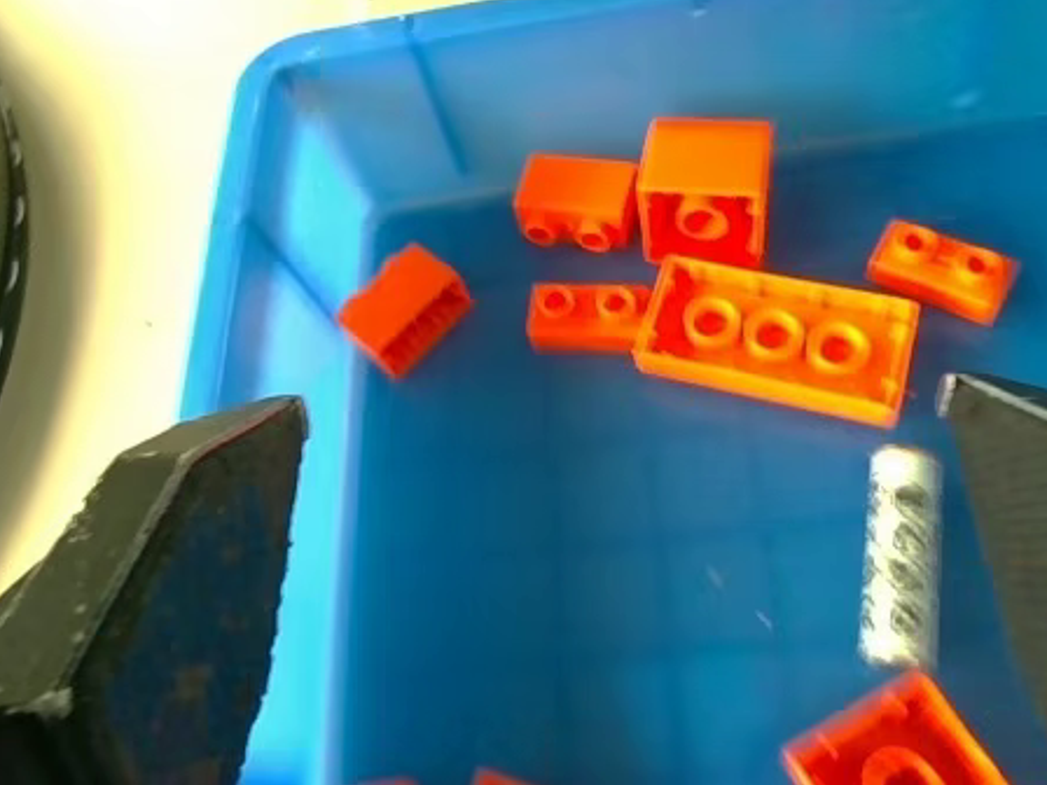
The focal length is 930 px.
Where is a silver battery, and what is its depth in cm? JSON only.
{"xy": [900, 582], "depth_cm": 18.7}
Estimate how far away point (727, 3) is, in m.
0.211
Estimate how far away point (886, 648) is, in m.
0.182
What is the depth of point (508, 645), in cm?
20.3
